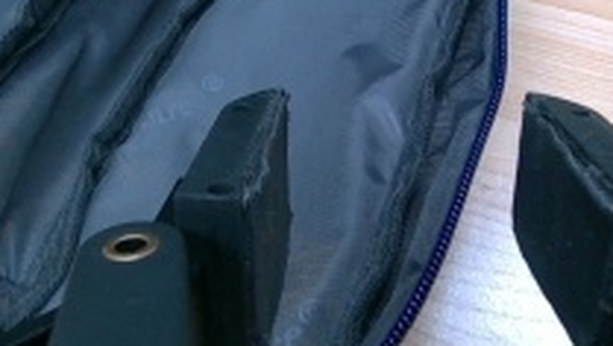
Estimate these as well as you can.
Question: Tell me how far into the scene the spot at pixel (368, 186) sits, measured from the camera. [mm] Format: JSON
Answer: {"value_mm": 184}

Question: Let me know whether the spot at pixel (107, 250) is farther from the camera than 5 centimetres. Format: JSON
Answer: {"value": true}

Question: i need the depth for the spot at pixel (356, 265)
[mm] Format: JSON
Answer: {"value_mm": 173}

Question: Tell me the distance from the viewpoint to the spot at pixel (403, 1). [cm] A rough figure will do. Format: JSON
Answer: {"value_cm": 22}

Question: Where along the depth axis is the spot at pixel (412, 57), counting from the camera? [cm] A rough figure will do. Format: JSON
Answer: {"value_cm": 20}

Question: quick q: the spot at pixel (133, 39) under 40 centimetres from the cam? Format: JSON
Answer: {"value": true}

